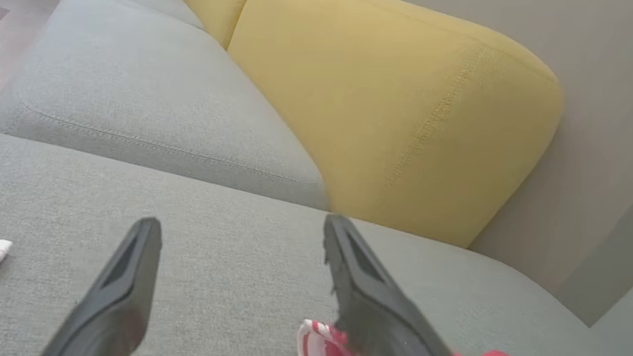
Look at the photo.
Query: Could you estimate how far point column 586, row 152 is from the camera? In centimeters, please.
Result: 82.3 centimeters
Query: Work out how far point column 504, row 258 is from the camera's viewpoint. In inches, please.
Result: 35.0 inches
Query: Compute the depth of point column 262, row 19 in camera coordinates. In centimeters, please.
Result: 136.1 centimeters
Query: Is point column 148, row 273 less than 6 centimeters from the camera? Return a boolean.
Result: false
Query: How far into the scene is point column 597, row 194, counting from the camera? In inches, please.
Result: 31.2 inches
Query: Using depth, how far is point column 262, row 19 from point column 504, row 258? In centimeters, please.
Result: 99.0 centimeters
